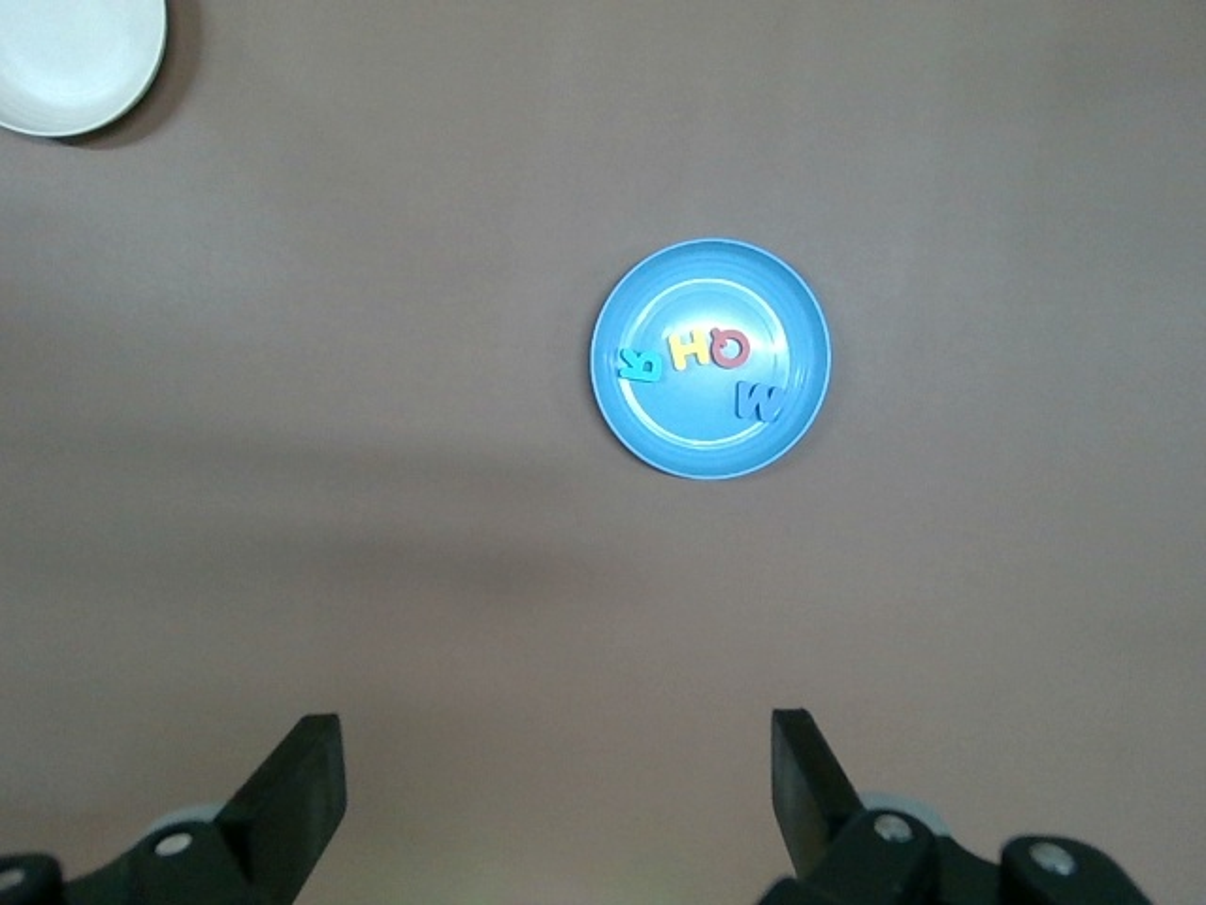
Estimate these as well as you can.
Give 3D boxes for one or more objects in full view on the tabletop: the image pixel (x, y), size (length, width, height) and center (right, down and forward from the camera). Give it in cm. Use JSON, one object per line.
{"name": "blue plate", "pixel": [711, 359], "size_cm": [19.3, 19.2, 1.7], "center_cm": [8.8, -7.7, 61.5]}

